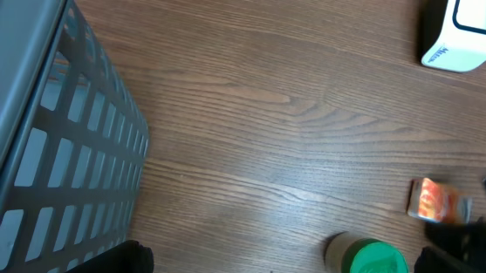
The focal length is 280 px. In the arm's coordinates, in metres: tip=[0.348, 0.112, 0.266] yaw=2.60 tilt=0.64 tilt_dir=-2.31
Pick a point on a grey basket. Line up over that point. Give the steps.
Grey basket: pixel (52, 174)
Going straight down, the gripper lands at: (247, 218)
Gap right in the image ≈ -0.107 m
Gap up in the image ≈ 0.031 m
Image right, in the arm's axes = (cos(yaw), sin(yaw)) = (cos(2.60), sin(2.60)) = (-0.857, 0.516)
Image up, in the arm's axes = (-sin(yaw), cos(yaw)) = (-0.516, -0.857)
Move = gap right * image right + gap up * image up = -0.107 * (-0.857, 0.516) + 0.031 * (-0.516, -0.857) = (0.076, -0.082) m
New position = tip + move = (0.348, 0.112) + (0.076, -0.082) = (0.424, 0.030) m
Length of the move = sqrt(0.076^2 + (-0.082)^2) = 0.112 m
Lined up already (within 0.02 m)? 0.112 >= 0.02, so no
